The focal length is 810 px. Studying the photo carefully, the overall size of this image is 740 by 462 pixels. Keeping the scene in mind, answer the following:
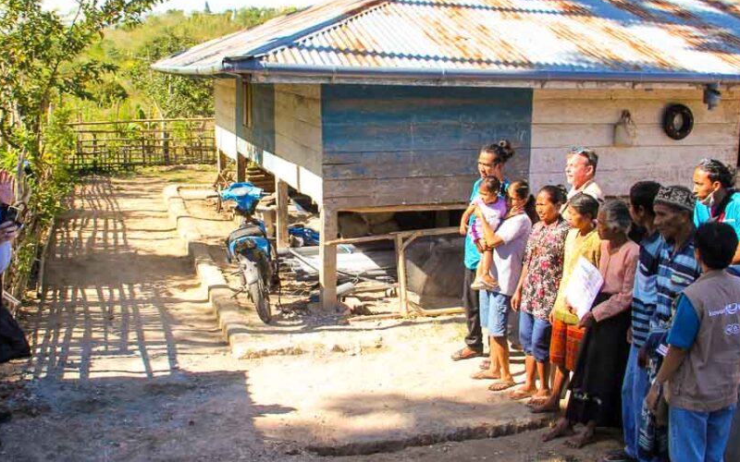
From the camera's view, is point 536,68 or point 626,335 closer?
point 626,335

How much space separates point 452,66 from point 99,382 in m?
4.21

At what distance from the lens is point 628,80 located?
26.8ft

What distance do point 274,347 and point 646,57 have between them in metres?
4.94

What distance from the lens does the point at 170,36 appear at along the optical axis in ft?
103

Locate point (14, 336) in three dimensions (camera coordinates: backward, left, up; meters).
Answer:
(-5.41, 2.42, -0.72)

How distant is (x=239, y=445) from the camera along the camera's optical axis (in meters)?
5.14

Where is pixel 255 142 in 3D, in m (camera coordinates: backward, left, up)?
(-12.01, 1.71, 1.32)

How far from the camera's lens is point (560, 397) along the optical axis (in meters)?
5.62

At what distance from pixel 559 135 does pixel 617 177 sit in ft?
2.92

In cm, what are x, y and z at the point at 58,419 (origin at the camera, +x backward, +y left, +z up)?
(-538, 210, -128)

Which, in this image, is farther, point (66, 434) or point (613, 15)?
point (613, 15)

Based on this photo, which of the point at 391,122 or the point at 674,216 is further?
the point at 391,122

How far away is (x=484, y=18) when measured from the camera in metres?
9.08

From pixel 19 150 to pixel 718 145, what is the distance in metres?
8.29

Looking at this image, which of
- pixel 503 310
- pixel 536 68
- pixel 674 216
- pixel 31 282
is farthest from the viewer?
pixel 31 282

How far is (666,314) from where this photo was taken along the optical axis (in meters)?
4.34

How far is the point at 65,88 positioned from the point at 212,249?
2915 millimetres

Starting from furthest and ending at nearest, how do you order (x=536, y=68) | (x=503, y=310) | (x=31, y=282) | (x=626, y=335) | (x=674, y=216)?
(x=31, y=282) → (x=536, y=68) → (x=503, y=310) → (x=626, y=335) → (x=674, y=216)

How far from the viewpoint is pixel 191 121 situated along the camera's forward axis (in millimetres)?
21506

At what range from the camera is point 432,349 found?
7.17 m

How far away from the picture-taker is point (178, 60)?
12.2m

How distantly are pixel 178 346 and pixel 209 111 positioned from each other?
61.7 ft
